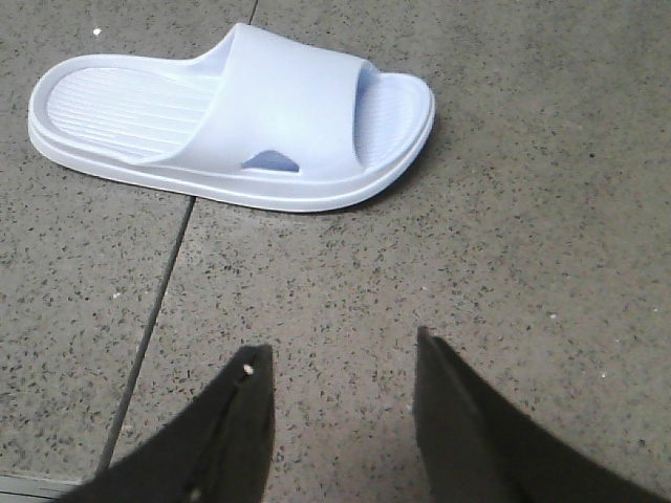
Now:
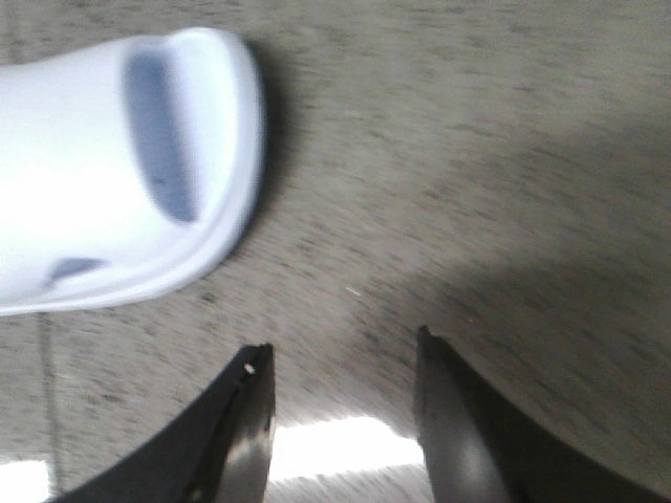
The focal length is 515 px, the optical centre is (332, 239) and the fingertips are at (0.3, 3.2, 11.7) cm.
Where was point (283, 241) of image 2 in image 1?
[404, 212]
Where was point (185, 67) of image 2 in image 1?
[385, 91]
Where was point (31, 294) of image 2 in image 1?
[223, 167]
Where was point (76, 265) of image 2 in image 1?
[273, 159]
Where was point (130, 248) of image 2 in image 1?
[319, 162]
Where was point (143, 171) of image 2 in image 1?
[352, 123]
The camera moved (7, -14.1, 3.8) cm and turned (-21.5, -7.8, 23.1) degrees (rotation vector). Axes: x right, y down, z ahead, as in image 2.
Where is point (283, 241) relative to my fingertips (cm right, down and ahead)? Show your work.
In image 1: (404, 212)
Lens distortion: small
Without the rotation = (404, 212) rotated by (21.5, 7.8, -23.1) degrees = (427, -41)
Parallax in y = -41 - 241 = -282 px
Pixels from centre = -41 - 239 = -280 px
Depth = (focal length × move down - pixels from centre × move ahead) / parallax = (515 × (-14.1) - (-280) × 3.8) / (-282) = (-7261.5 - (-1064)) / (-282) = -6197.5 / (-282) = 22.0 cm
Right of the camera = (x - centre x) × depth / focal length = (283 - 332) × 22.0 / 515 = -2.1 cm
Down from the camera = (y - centre y) × depth / focal length = (241 - 239) × 22.0 / 515 = 0.1 cm
From the fingertips = (right, down, depth) - fingertips = (-2.1, 0.1, 22.0) - (0.3, 3.2, 11.7) = (-2.4, -3.1, 10.3) cm
Between the fingers? no
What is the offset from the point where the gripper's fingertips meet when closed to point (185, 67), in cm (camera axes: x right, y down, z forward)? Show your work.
In image 1: (385, 91)
Lens distortion: small
Without the rotation = (385, 91) rotated by (21.5, 7.8, -23.1) degrees = (353, -185)
Parallax in y = -185 - 67 = -252 px
Pixels from centre = -185 - 239 = -424 px
Depth = (focal length × move down - pixels from centre × move ahead) / parallax = (515 × (-14.1) - (-424) × 3.8) / (-252) = (-7261.5 - (-1611.2)) / (-252) = -5650.3 / (-252) = 22.4 cm
Right of the camera = (x - centre x) × depth / focal length = (185 - 332) × 22.4 / 515 = -6.4 cm
Down from the camera = (y - centre y) × depth / focal length = (67 - 239) × 22.4 / 515 = -7.5 cm
From the fingertips = (right, down, depth) - fingertips = (-6.4, -7.5, 22.4) - (0.3, 3.2, 11.7) = (-6.7, -10.7, 10.7) cm
Between the fingers? no
